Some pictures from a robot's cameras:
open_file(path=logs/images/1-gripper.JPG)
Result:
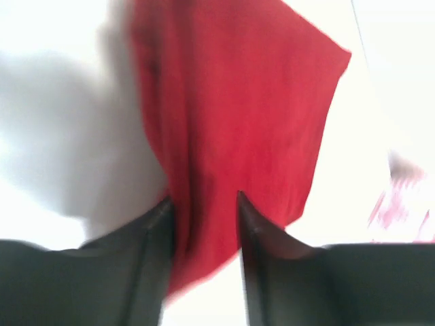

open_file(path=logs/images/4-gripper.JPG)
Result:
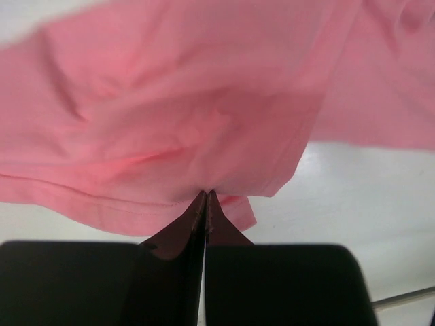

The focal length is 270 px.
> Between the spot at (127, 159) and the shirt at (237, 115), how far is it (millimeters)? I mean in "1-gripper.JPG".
89
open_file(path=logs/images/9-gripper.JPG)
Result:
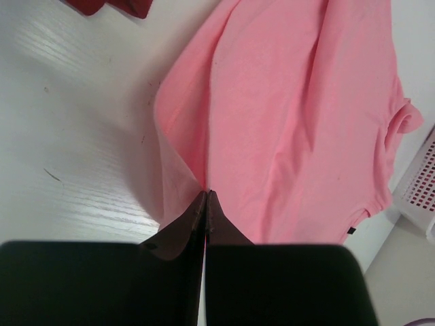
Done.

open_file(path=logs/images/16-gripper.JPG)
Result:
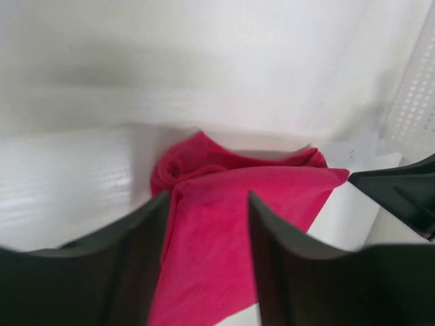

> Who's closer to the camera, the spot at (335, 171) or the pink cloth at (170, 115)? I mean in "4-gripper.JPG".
pink cloth at (170, 115)
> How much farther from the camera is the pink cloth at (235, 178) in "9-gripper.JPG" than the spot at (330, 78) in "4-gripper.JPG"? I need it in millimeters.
56
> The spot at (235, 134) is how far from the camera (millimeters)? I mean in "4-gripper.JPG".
235
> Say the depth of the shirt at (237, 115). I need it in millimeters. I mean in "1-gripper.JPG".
207
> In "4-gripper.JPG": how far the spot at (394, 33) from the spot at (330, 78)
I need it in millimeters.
68
